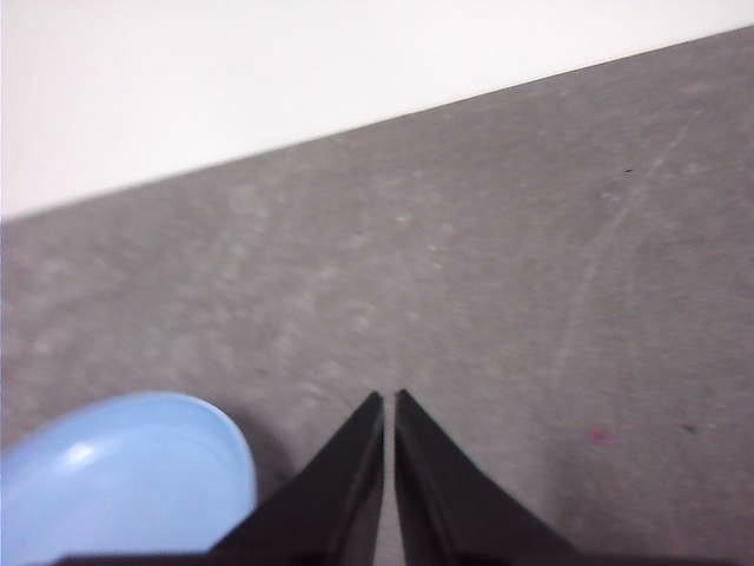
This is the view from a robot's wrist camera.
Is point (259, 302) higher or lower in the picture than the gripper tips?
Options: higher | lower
higher
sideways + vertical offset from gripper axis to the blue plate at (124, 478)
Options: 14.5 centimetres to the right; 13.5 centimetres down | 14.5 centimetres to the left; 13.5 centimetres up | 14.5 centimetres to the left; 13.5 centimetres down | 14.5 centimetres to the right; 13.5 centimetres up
14.5 centimetres to the left; 13.5 centimetres down
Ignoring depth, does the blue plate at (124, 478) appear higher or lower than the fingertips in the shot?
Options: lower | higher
lower
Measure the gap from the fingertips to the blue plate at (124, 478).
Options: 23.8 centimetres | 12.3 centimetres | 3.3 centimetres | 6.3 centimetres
23.8 centimetres
